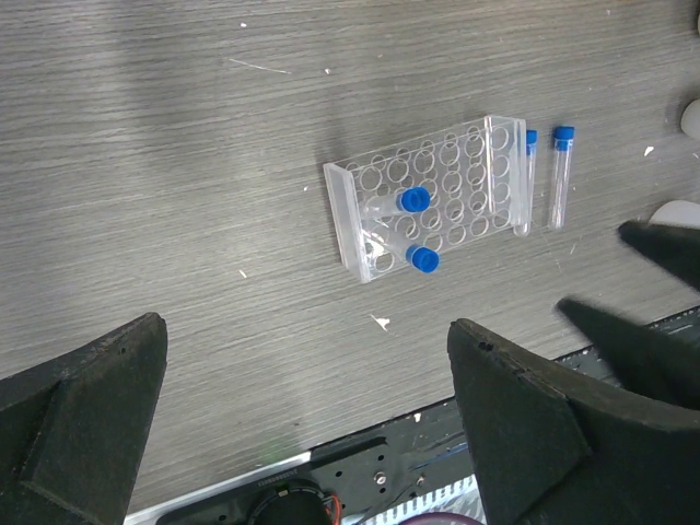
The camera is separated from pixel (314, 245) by 13 in.
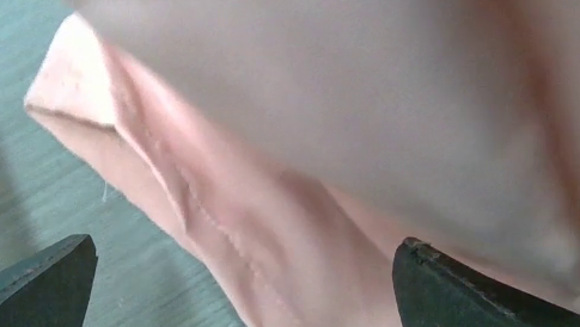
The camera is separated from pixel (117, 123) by 8 in.
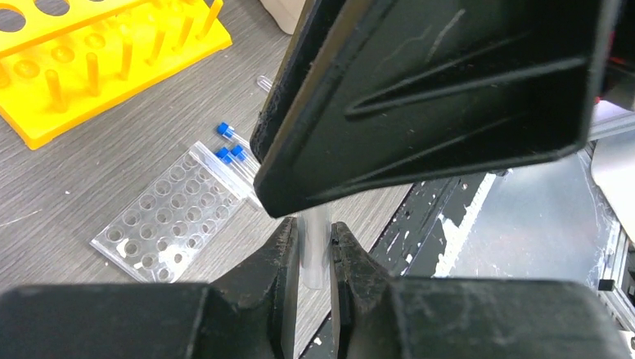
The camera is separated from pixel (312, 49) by 4 in.
